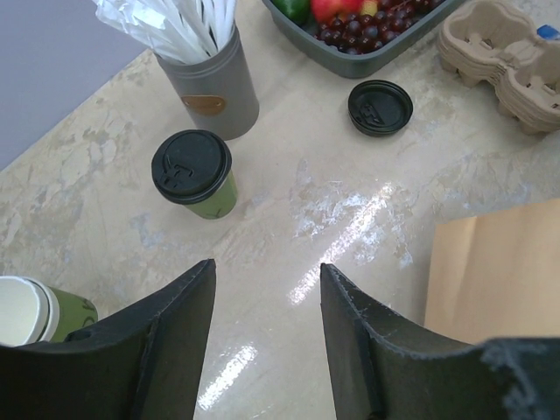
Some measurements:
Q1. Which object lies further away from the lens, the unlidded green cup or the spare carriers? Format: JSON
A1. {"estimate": "spare carriers"}

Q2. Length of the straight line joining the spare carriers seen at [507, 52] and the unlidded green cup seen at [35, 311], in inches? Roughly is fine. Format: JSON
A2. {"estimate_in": 24}

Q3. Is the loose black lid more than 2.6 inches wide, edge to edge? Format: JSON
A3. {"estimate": true}

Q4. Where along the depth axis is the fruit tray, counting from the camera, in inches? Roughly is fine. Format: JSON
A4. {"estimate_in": 19}

